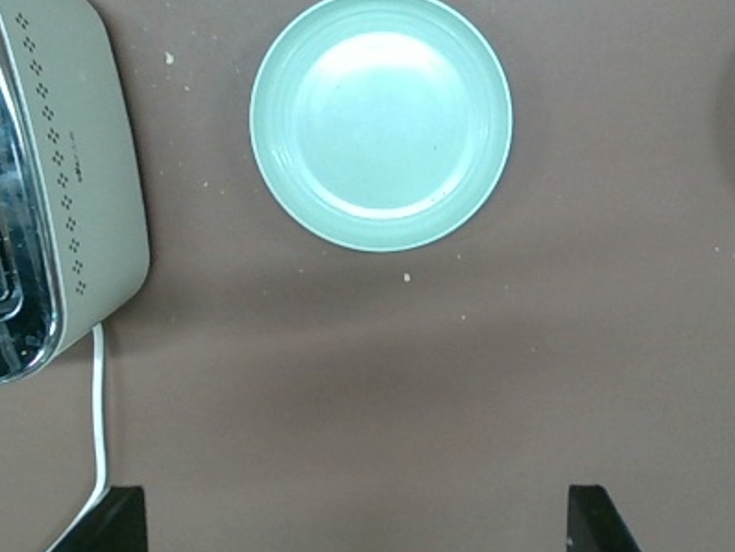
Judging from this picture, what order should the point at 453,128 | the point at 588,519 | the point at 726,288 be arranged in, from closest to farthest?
1. the point at 588,519
2. the point at 453,128
3. the point at 726,288

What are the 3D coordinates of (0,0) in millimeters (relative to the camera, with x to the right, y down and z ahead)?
(-200, -150, 389)

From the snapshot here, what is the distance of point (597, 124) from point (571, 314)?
158 mm

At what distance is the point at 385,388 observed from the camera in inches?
24.05

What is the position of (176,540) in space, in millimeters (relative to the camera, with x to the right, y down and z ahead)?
(-167, 231, 649)

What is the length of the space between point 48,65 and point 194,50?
0.140 meters

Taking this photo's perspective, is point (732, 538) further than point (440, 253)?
Yes

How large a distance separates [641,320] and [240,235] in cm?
33.9

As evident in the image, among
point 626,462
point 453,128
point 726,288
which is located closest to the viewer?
point 453,128

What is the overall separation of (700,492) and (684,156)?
300 millimetres

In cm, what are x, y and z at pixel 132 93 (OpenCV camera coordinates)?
(-18.2, -14.2, 55.5)

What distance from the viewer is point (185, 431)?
624mm

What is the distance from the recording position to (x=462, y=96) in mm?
541

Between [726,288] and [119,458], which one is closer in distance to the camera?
[726,288]

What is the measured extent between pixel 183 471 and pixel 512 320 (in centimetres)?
31.0

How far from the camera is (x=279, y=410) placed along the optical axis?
617 mm

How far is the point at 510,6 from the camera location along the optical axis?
53.3cm

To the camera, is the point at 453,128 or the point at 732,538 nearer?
the point at 453,128

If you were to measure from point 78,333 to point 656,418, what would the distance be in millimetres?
466

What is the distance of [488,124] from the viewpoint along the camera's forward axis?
0.540 metres

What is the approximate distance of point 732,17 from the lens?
530 millimetres

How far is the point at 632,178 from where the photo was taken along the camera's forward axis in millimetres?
564

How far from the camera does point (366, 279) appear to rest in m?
0.588
